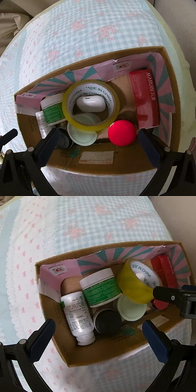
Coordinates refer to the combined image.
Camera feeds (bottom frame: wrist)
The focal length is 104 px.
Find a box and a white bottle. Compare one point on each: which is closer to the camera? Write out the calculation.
Box: pixel (99, 357), depth ~ 14.0 cm
White bottle: pixel (77, 315), depth ~ 17.9 cm
Depths: 14.0 < 17.9
Closer to the camera: box
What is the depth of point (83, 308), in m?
0.187
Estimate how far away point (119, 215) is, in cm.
25.6
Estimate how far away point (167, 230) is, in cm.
27.3
